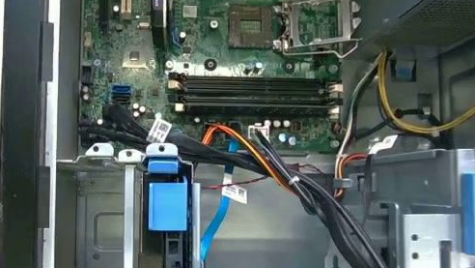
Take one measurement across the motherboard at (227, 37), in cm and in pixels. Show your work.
Real size ≈ 24.3 cm
Edge pixels: (82, 33), (350, 41)
Apparent size = √((350 − 82)² + (41 − 33)²) = 268 px
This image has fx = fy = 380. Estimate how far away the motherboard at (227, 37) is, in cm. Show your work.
Distance from the camera = focal length × real size / apparent size = 380 × 24.3 / 268 = 34.5 cm
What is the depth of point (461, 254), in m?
0.21
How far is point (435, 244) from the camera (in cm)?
21.4
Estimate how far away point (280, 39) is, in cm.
36.3
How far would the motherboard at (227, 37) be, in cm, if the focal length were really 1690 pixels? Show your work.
Distance from the camera = focal length × real size / apparent size = 1690 × 24.3 / 268 = 153.2 cm
